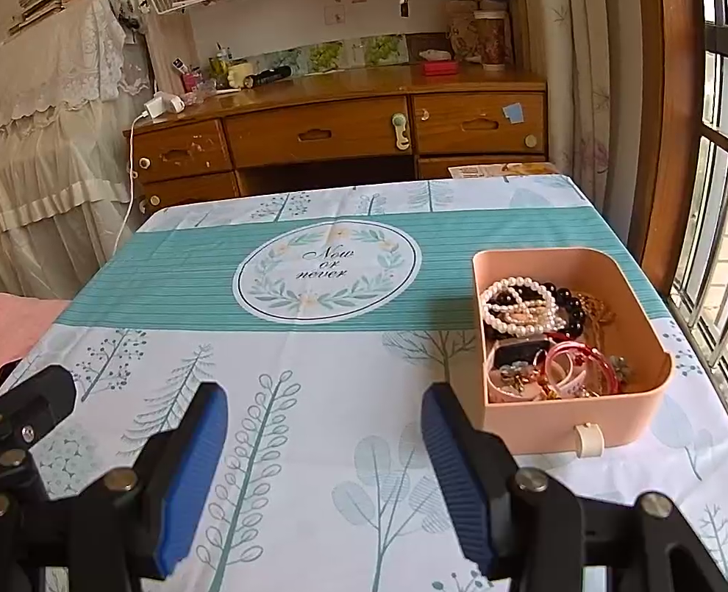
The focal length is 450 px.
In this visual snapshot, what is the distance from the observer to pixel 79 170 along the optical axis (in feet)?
3.719

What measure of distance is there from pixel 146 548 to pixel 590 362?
31.1 cm

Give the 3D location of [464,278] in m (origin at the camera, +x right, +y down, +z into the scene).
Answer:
(0.098, -0.017, 0.433)

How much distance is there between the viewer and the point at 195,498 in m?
0.088

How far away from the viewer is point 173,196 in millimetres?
1247

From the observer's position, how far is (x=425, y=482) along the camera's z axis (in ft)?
0.850

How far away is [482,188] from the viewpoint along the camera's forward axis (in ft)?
1.978

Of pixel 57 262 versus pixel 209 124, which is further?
pixel 57 262

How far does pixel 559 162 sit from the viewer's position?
101.5cm

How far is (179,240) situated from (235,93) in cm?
94.0

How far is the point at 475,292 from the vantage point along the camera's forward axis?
13.30 inches

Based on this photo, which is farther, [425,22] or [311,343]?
[425,22]

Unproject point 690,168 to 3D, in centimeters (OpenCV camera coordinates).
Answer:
(66.8, -24.3, 70.8)

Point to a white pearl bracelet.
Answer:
[518,304]

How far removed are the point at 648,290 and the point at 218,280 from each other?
0.456 meters

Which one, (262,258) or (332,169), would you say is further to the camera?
(332,169)

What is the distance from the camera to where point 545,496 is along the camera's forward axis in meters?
0.076

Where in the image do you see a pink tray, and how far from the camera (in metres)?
[646,409], 0.230 metres

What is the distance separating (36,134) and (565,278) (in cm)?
155.3
